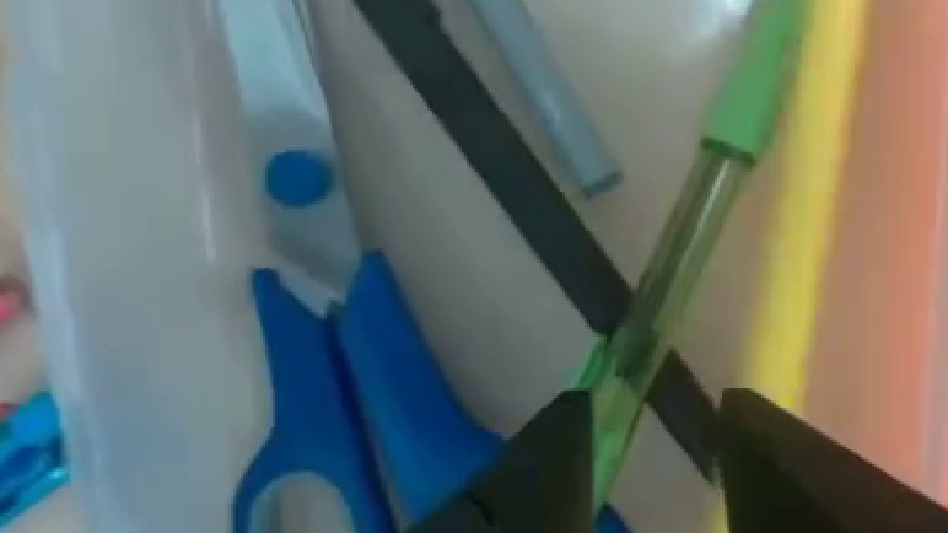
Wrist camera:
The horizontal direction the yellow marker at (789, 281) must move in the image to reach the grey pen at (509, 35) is left.
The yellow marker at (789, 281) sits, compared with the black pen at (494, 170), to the right in the photo.
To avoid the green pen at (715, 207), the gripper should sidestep left.
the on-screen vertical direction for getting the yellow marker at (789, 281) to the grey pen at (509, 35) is up
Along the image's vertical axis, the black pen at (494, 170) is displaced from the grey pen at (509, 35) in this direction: down.
